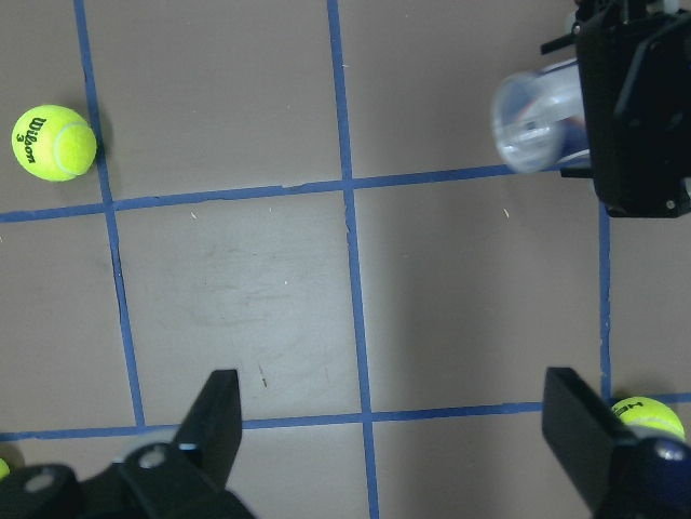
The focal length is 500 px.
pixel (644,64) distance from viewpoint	24.3 cm
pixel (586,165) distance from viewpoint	37.0 cm
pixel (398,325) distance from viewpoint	50.2 cm
